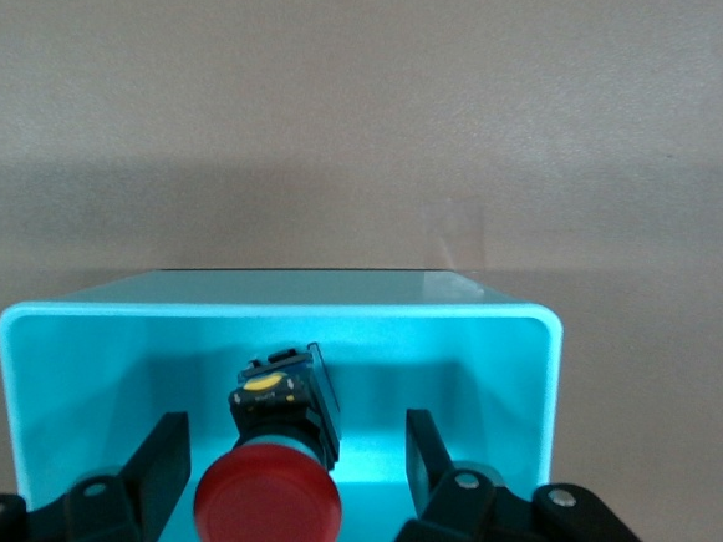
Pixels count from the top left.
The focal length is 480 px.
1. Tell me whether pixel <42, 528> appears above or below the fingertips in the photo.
below
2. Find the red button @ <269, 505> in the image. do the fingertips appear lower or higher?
higher
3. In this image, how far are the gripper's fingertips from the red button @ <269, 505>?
approx 4.2 cm
